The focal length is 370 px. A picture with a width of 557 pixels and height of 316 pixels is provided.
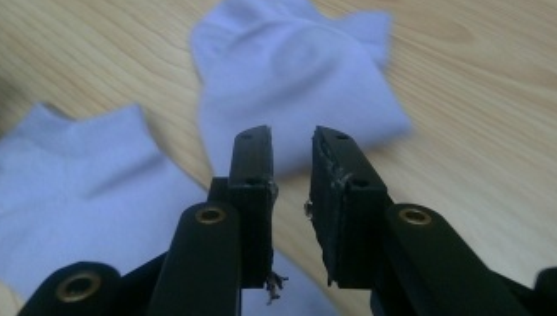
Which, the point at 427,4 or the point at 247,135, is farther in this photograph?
the point at 427,4

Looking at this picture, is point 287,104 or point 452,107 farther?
point 452,107

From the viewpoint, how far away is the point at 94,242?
152 millimetres

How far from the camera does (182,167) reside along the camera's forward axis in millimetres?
167

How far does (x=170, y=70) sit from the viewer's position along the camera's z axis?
0.605 ft

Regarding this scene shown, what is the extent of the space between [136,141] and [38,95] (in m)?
0.069

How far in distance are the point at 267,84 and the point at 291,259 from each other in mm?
76

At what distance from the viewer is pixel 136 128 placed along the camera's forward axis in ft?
0.513

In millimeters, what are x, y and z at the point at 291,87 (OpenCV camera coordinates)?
(5, -31, 160)

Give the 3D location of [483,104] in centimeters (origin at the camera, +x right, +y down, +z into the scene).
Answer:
(9.8, -2.6, 18.3)

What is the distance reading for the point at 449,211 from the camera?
6.48 inches

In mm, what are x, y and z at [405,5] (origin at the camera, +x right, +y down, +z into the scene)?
(69, -83, 202)

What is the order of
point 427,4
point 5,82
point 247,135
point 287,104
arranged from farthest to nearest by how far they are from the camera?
point 427,4 > point 5,82 > point 287,104 > point 247,135

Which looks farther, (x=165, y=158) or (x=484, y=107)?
(x=484, y=107)

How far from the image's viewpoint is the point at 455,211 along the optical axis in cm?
16.5

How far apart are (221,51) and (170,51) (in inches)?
1.15

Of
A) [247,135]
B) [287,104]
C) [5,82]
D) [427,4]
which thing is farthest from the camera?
[427,4]

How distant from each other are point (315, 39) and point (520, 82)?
0.345 feet

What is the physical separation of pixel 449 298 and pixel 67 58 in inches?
7.97

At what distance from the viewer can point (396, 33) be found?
0.195m

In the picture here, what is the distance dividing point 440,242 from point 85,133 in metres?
0.150

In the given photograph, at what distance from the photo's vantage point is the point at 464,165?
0.563 ft

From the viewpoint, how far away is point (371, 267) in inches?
3.12
